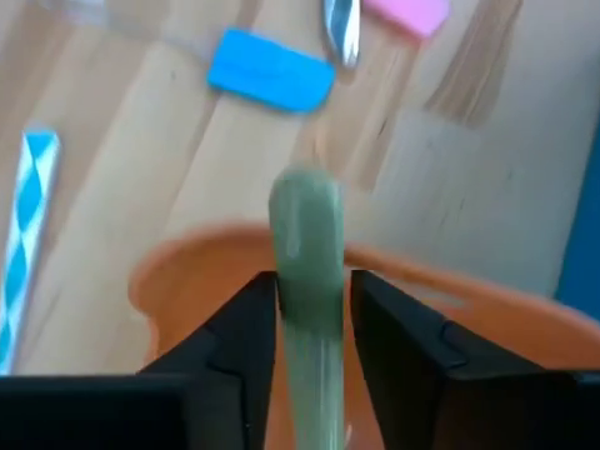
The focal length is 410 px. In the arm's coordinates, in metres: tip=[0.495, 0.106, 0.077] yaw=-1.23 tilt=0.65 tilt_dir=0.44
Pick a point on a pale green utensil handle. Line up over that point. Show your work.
Pale green utensil handle: pixel (306, 269)
Where the gripper would land: (321, 289)
Error right in the image ≈ -0.003 m
Error up in the image ≈ 0.003 m
Image right, in the arm's axes = (cos(yaw), sin(yaw)) = (cos(-1.23), sin(-1.23)) = (0.334, -0.942)
Image up, in the arm's axes = (-sin(yaw), cos(yaw)) = (0.942, 0.334)
Move = error right * image right + error up * image up = -0.003 * (0.334, -0.942) + 0.003 * (0.942, 0.334) = (0.002, 0.004) m
New position = tip + move = (0.495, 0.106) + (0.002, 0.004) = (0.497, 0.110) m
Distance to move = sqrt(0.002^2 + 0.004^2) = 0.004 m
Lined up already (within 0.02 m)? 0.004 < 0.02, so yes
